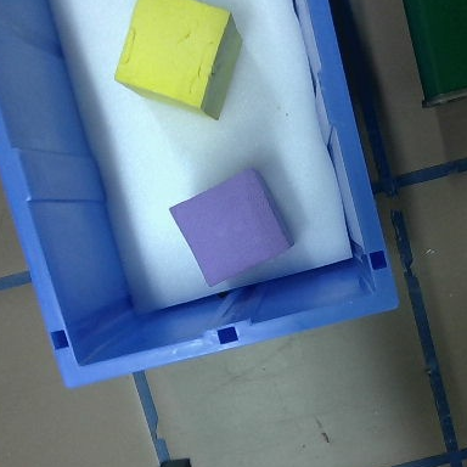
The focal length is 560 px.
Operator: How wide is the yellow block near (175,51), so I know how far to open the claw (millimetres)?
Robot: 74 millimetres.
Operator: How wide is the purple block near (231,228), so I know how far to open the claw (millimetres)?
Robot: 61 millimetres.
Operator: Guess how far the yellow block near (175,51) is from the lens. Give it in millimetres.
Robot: 349 millimetres.
